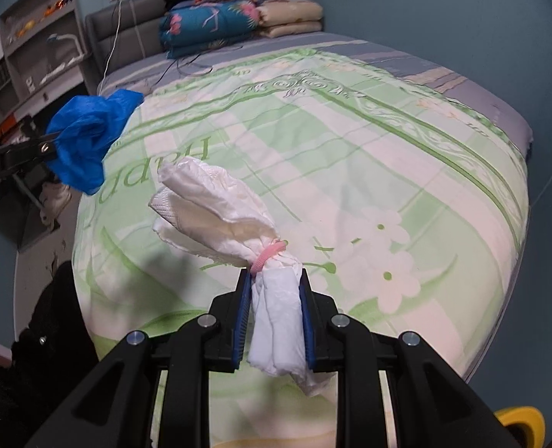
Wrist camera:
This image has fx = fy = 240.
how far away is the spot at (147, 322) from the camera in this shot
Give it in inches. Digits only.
7.9
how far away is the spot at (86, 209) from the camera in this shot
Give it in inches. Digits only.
14.1
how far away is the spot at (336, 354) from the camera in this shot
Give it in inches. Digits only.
2.6
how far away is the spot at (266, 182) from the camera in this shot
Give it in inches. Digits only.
12.7
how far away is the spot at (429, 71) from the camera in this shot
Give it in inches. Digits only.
32.9
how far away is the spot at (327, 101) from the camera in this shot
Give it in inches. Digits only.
18.7
